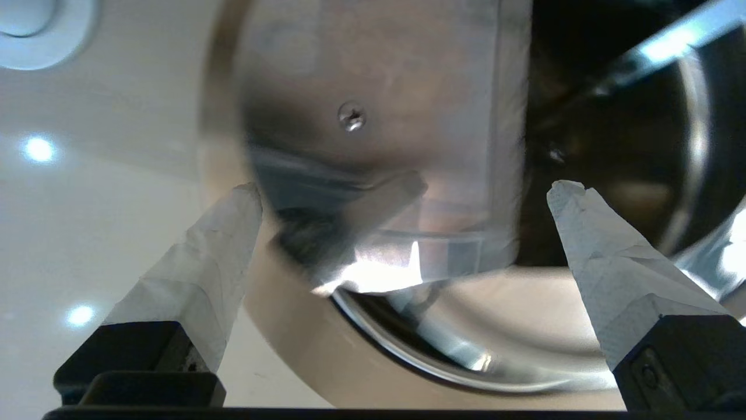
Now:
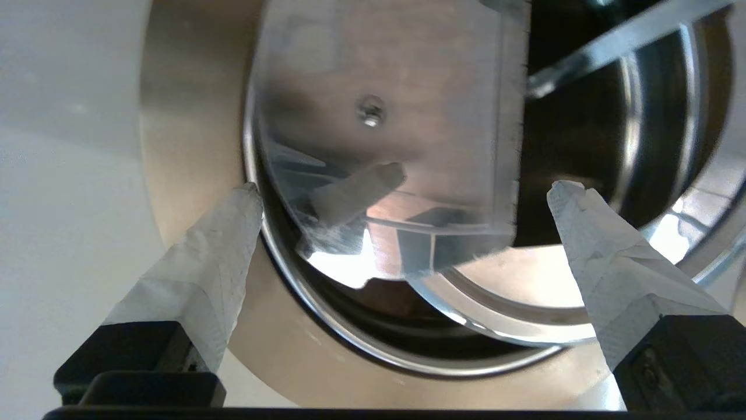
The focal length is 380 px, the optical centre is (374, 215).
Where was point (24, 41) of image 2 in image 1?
[116, 85]
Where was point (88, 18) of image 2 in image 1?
[161, 63]
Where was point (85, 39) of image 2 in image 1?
[159, 79]
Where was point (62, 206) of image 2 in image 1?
[138, 215]
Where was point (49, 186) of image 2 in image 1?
[129, 199]
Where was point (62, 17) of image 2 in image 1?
[143, 64]
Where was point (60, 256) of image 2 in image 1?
[136, 258]
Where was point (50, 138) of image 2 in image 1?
[131, 160]
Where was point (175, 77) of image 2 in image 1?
[227, 105]
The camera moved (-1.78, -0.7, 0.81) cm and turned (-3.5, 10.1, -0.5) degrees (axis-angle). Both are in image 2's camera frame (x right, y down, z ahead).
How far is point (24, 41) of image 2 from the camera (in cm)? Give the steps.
Match in image 1: (116, 85)
Lens distortion: small
With the camera's turn undone = (116, 85) rotated by (3.5, -10.1, 0.5) degrees = (-4, 32)
Disparity in x = -4 - 24 = -28 px
Pixels from centre = -4 - 374 = -378 px
Depth = (focal length · move right - pixels from centre · move ahead) / disparity = (380 · (-1.78) - (-378) · 0.81) / (-28) = (-676.4 - (-306.18)) / (-28) = -370.22 / (-28) = 13.2 cm
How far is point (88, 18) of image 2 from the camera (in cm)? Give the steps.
Match in image 1: (161, 63)
Lens distortion: small
With the camera's turn undone = (161, 63) rotated by (3.5, -10.1, 0.5) degrees = (55, 11)
Disparity in x = 55 - 88 = -33 px
Pixels from centre = 55 - 374 = -319 px
Depth = (focal length · move right - pixels from centre · move ahead) / disparity = (380 · (-1.78) - (-319) · 0.81) / (-33) = (-676.4 - (-258.39)) / (-33) = -418.01 / (-33) = 12.7 cm
